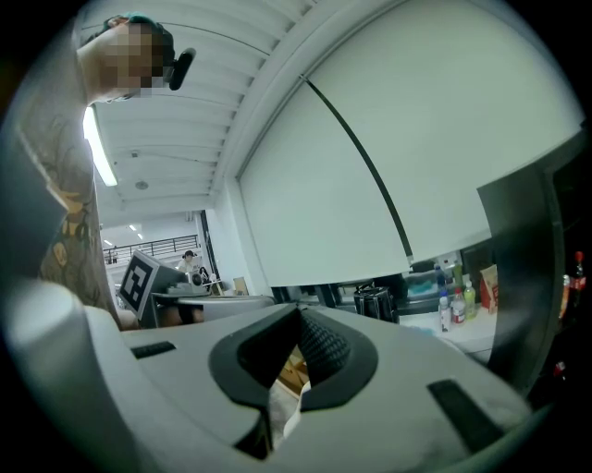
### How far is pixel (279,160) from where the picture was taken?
130 centimeters.

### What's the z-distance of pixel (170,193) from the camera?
212 centimeters.

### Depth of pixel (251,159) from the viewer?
172 centimeters.

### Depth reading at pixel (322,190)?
101 centimeters.

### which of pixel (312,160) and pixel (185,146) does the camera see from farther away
Pixel (185,146).

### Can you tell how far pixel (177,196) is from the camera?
229 centimeters.

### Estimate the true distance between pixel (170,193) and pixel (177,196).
18 centimeters.

